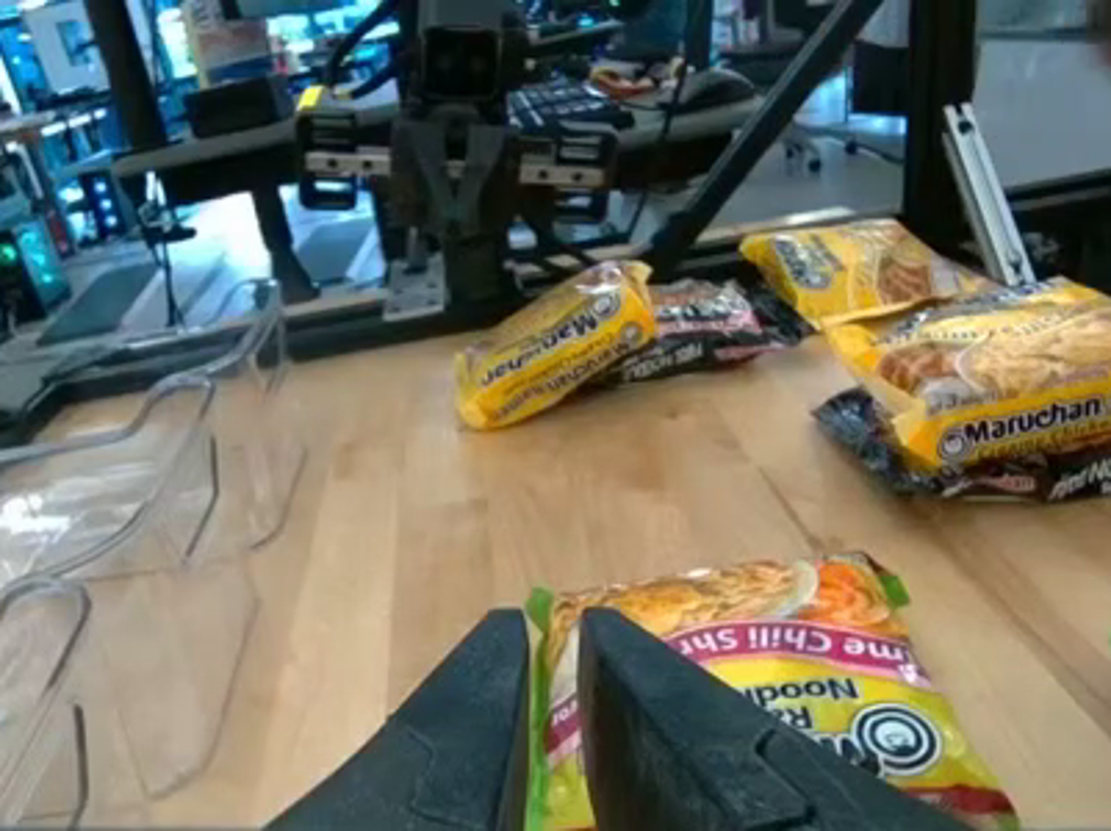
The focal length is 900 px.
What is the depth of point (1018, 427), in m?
0.36
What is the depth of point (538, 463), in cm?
48.9
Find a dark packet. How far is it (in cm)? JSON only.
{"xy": [727, 322], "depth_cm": 57.6}
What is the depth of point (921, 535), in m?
0.37
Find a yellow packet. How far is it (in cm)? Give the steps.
Position in the image: (585, 322)
Endpoints: (458, 408), (647, 286)
Span in pixels = sqrt((647 - 458)^2 + (408 - 286)^2) = 225 px
Actual span ≈ 13.6 cm
Distance = focal length * actual span / span in pixels = 900 * 13.6 / 225 = 54.4 cm
